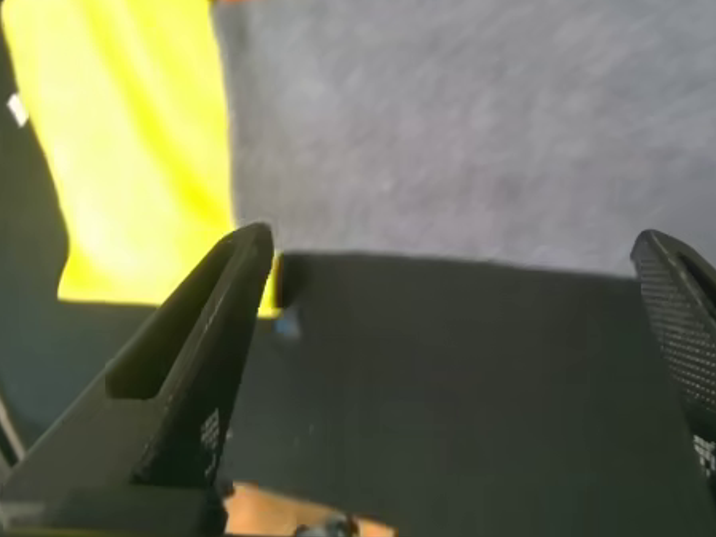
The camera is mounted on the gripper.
Of the two, pixel (216, 101) and pixel (702, 150), which is closest to the camera?
=> pixel (702, 150)
Under 51 millimeters from the camera, pixel (101, 437)? Write 1 for yes and 0 for no.
=> 0
Tell me the distance from the camera to pixel (265, 64). In millimetres, please. Leave out the unit.
=> 329
